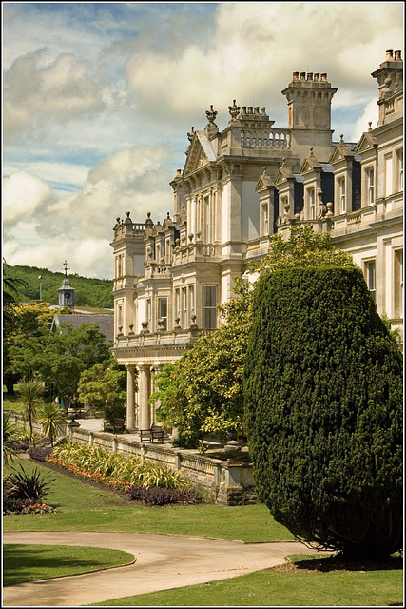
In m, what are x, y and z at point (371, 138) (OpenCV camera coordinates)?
(6.32, -6.23, 37.72)

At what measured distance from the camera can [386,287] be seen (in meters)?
35.2

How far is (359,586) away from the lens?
1811 cm

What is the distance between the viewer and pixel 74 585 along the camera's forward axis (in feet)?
66.5

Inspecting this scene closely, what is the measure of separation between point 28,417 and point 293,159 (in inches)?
929

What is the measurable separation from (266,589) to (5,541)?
10573 millimetres

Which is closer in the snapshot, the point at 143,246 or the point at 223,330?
the point at 223,330

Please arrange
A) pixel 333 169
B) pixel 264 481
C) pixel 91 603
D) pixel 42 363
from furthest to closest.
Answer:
pixel 42 363
pixel 333 169
pixel 264 481
pixel 91 603

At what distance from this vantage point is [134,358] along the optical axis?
207 feet

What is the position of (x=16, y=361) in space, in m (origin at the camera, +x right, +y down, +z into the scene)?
(-13.71, 4.16, 73.88)

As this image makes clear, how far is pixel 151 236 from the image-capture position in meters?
70.6

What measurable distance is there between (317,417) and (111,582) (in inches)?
213

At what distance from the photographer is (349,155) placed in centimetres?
4088

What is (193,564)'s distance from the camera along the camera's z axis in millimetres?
22828

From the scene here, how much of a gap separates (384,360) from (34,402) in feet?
146

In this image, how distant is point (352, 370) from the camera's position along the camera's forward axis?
20766 millimetres

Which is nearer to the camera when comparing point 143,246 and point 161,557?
point 161,557

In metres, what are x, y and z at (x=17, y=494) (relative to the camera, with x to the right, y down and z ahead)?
(-6.45, 6.60, 34.94)

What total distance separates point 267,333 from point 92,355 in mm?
52452

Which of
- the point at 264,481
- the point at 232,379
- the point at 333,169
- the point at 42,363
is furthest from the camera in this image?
the point at 42,363

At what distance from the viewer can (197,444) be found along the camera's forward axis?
40688 millimetres

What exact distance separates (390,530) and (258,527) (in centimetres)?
880

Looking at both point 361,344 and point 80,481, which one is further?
point 80,481
